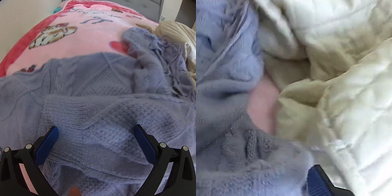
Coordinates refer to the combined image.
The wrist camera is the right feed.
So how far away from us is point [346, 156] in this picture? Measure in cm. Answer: 16.6 centimeters
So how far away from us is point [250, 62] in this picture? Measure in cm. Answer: 25.8 centimeters
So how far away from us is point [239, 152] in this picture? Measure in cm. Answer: 20.0 centimeters
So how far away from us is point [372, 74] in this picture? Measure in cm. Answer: 19.1 centimeters
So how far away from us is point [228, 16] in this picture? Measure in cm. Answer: 33.3 centimeters
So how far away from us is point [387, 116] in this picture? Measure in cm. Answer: 17.5 centimeters
